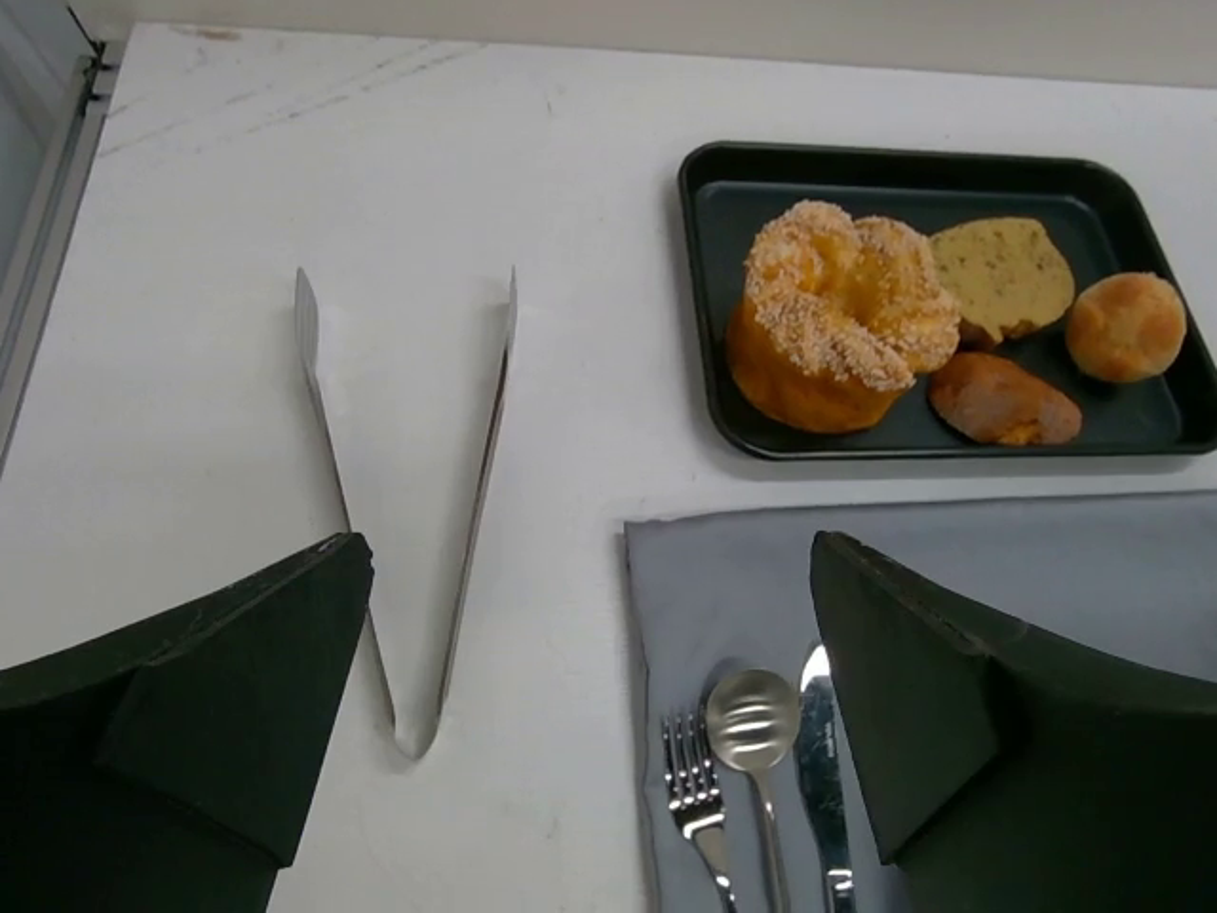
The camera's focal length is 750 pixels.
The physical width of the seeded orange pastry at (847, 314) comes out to twelve centimetres.
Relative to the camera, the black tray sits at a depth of fifty-two centimetres.
